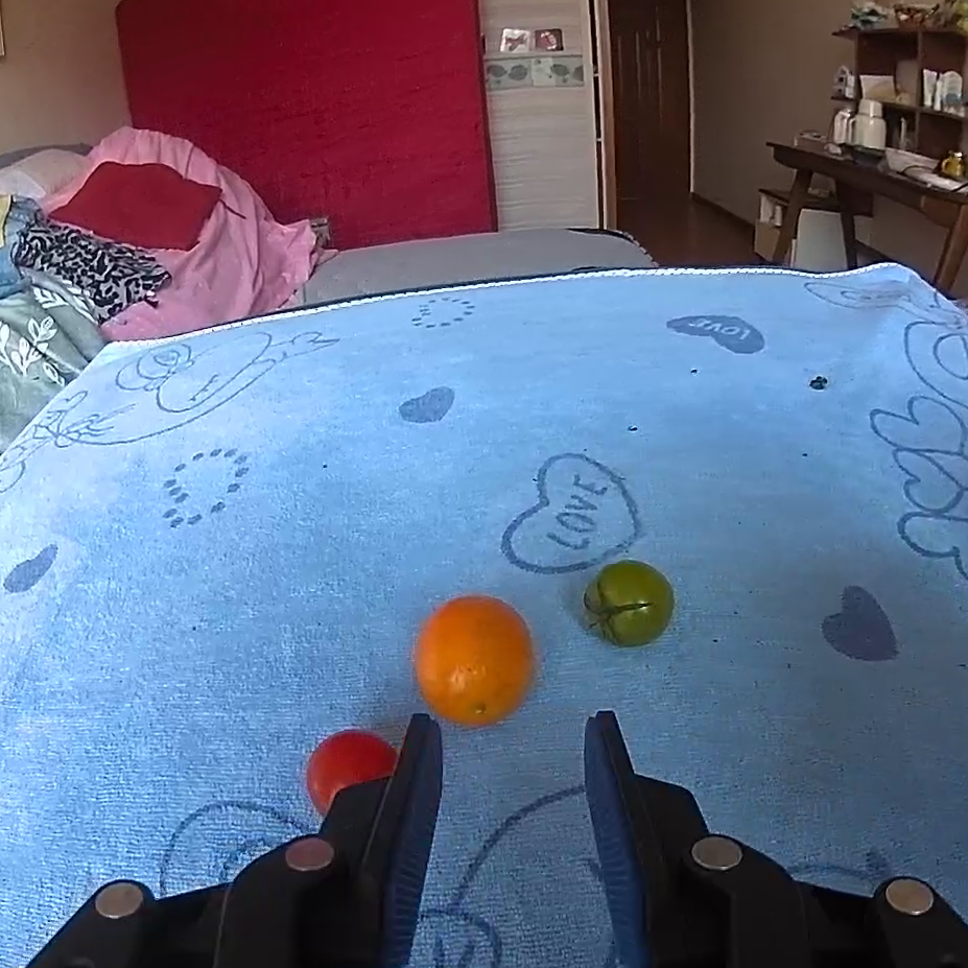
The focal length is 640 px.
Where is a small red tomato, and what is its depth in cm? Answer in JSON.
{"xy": [353, 757], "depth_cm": 16.5}
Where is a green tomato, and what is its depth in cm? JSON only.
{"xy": [632, 601], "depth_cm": 20.4}
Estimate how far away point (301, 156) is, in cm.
242.1
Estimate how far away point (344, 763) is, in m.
0.163
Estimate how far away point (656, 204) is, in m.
4.208
